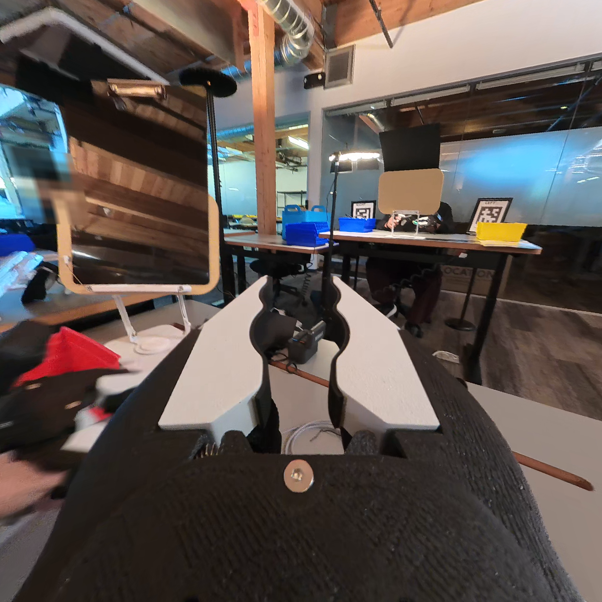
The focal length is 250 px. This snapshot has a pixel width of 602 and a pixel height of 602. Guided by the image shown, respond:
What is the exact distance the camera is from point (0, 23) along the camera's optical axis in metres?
0.539

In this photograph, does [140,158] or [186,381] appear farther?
[140,158]

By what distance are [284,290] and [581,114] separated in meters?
3.436

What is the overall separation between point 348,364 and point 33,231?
2197 millimetres

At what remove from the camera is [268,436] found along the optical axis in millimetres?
387

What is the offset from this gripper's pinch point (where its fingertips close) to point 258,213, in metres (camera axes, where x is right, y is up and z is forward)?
(-0.521, 1.059, 2.926)

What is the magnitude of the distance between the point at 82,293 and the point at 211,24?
2994 millimetres

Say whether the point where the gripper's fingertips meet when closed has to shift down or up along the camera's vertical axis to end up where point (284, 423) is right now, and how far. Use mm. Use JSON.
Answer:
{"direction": "down", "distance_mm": 217}

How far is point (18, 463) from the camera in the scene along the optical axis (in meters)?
0.206

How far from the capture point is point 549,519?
0.294 meters

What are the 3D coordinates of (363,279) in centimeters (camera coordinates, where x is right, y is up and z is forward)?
(97.7, 33.6, 394.6)

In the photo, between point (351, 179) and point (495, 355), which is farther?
point (351, 179)

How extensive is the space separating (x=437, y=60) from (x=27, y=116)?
6.710 m

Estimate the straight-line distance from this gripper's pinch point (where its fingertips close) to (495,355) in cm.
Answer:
239.3

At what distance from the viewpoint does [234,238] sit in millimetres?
2368

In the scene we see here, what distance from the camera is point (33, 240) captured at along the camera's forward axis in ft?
4.851

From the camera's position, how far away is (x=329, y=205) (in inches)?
154.18

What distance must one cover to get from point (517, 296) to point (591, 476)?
11.979ft

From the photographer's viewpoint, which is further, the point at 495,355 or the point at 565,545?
the point at 495,355

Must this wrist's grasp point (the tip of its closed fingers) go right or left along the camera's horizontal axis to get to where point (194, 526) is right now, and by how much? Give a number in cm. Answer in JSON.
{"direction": "left", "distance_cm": 1.8}

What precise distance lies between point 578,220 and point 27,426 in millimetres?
4146

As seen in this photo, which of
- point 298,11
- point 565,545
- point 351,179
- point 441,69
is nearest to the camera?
point 565,545

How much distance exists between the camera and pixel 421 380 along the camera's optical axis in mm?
74

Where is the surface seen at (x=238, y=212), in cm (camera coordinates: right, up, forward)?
(-117.8, 168.3, 478.2)

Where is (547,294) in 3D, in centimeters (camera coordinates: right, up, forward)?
(292.8, 8.0, 299.5)

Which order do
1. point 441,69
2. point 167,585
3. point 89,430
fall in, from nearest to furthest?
point 167,585, point 89,430, point 441,69

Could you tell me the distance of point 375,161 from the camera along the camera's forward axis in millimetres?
1611
